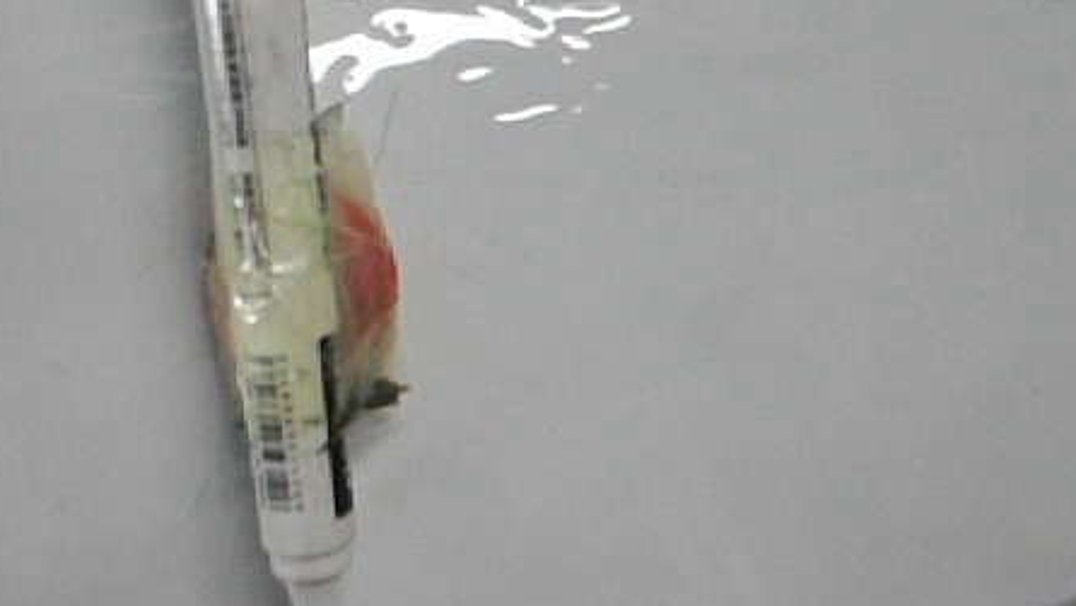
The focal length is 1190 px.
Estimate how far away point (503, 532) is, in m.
0.22
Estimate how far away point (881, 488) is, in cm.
23.6
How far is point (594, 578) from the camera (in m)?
0.23
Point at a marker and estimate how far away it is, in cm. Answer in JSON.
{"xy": [276, 290], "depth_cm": 18.2}
